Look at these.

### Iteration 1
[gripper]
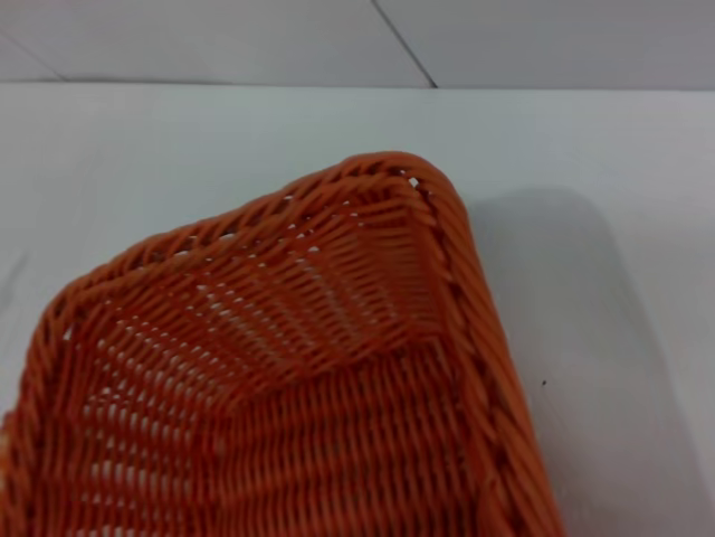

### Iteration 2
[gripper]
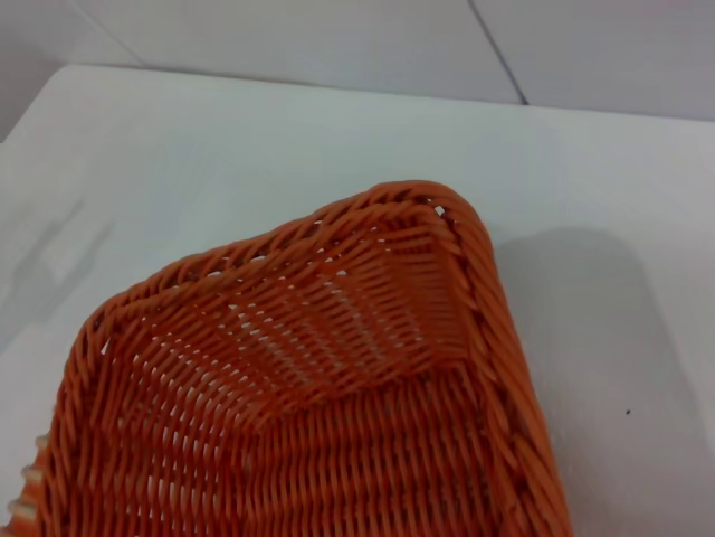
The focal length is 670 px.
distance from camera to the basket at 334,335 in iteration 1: 32.0 centimeters.

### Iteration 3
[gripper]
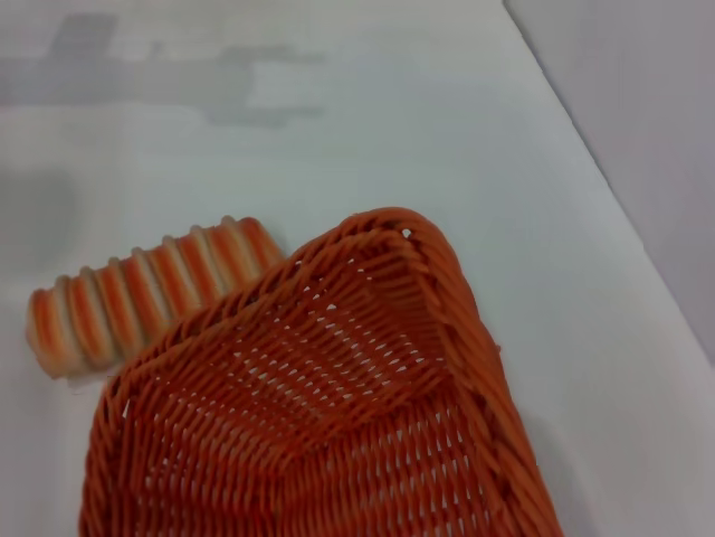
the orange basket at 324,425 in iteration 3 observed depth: 35.2 centimeters.
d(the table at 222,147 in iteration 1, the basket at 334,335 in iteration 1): 18.1 centimeters.
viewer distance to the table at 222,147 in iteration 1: 44.0 centimeters.
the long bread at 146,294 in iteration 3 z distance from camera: 36.4 centimeters.
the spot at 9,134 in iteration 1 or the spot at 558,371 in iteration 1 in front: The spot at 558,371 in iteration 1.
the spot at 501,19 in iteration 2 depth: 32.0 centimeters.
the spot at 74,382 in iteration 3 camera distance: 37.2 centimeters.
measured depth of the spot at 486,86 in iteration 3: 54.0 centimeters.
